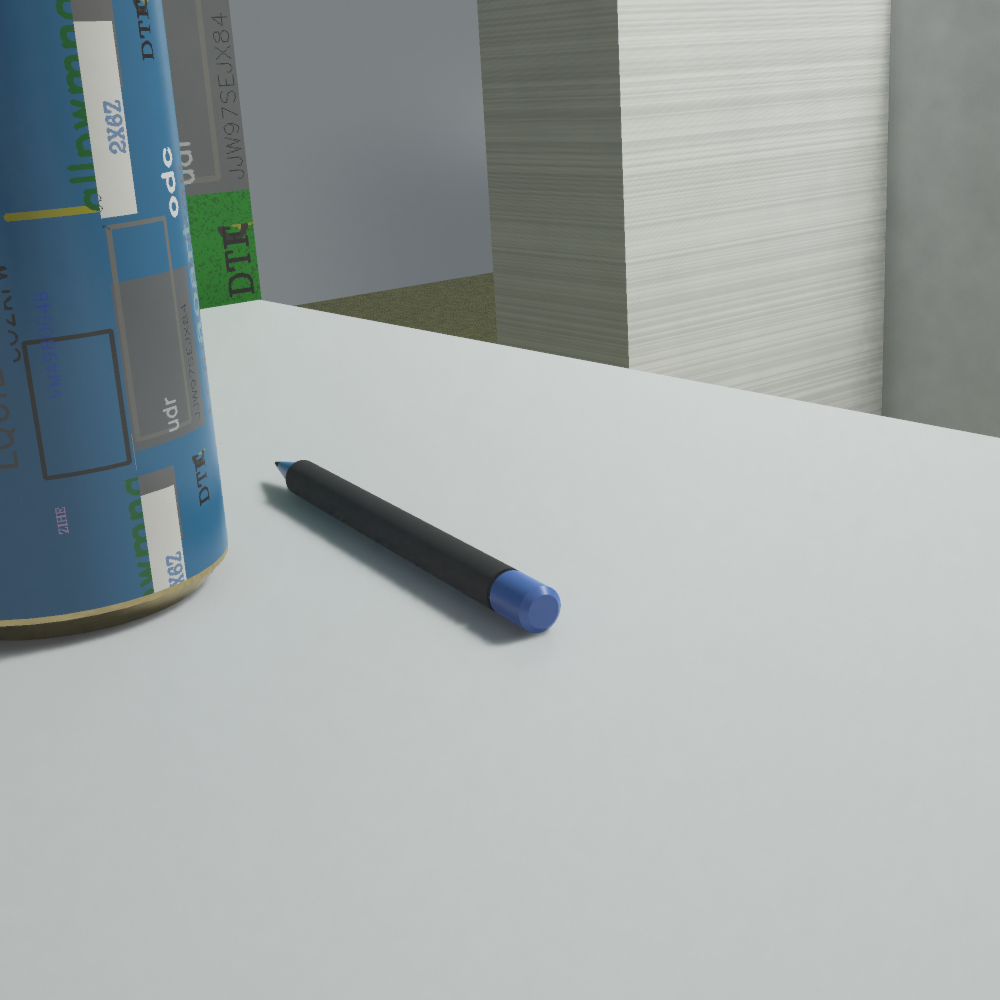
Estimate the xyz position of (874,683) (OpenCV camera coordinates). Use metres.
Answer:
(0.048, 0.024, 0.180)

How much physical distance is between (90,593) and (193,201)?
1.143 ft

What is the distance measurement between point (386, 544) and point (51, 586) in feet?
0.19

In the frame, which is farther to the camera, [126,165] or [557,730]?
[126,165]

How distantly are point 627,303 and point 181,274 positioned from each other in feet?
2.90

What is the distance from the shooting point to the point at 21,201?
19.0 cm

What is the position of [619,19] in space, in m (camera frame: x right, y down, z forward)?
(0.087, -0.350, 1.016)

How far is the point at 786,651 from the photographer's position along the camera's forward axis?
0.19 metres

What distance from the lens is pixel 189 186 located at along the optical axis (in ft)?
1.72

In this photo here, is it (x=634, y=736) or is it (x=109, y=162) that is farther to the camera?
(x=109, y=162)

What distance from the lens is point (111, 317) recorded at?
0.657 feet

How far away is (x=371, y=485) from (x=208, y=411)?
61 mm

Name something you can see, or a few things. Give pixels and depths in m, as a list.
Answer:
- pen (427, 547): 0.224 m

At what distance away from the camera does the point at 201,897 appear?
14.2cm

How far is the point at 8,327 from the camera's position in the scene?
0.636 feet

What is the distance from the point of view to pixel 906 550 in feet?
0.74

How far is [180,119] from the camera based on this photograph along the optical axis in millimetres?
518
